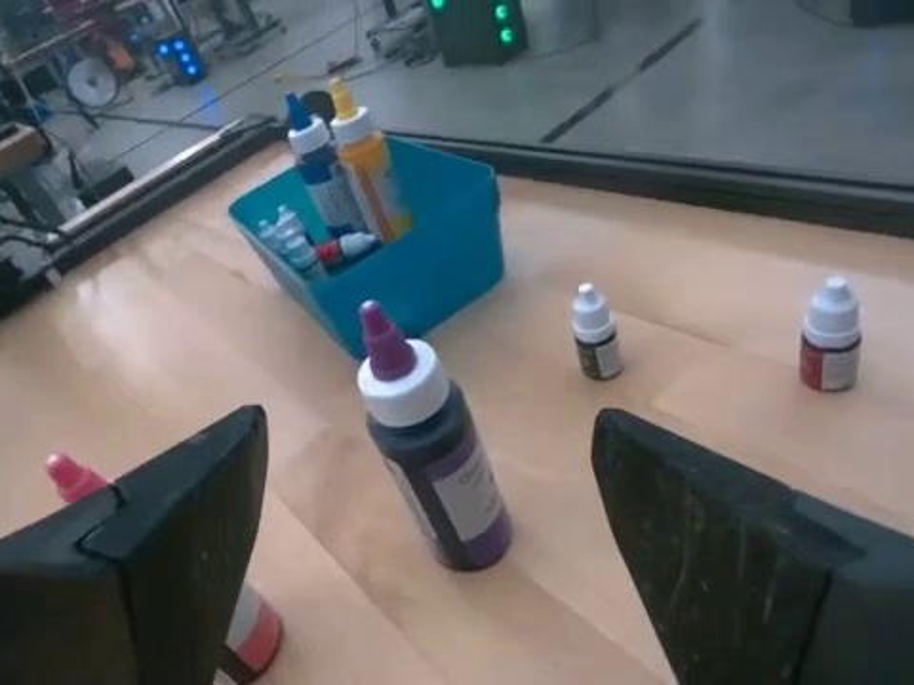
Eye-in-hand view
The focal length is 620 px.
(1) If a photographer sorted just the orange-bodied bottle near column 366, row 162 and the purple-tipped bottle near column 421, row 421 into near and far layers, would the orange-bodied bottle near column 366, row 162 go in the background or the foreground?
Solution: the background
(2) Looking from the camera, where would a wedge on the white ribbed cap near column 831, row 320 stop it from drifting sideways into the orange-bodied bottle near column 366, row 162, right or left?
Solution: left
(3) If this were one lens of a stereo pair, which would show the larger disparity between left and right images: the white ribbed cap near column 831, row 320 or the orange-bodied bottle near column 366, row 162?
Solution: the white ribbed cap
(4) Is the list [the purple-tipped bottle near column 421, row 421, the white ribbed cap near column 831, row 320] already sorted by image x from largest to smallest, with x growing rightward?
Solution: no
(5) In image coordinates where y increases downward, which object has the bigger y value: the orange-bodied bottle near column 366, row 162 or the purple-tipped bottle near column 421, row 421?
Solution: the purple-tipped bottle
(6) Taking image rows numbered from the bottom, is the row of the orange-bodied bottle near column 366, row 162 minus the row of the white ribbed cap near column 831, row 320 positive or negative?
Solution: positive
